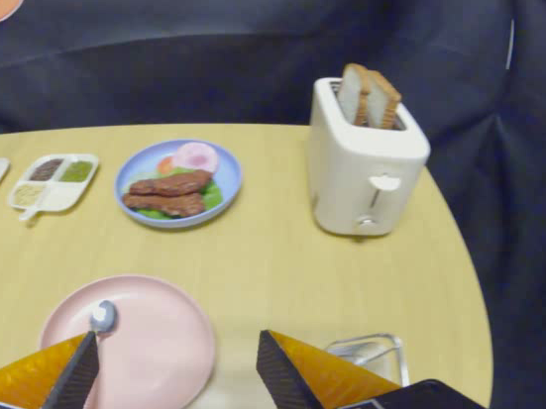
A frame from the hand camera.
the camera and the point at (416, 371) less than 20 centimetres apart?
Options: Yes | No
No

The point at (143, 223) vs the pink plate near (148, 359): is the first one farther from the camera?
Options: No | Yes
Yes

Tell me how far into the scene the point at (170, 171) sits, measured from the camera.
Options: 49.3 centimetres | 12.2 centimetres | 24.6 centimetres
49.3 centimetres

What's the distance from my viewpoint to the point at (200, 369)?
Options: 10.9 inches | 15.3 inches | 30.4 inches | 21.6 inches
10.9 inches

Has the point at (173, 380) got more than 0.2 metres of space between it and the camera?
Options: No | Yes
Yes

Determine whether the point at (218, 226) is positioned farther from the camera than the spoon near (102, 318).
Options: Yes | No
Yes

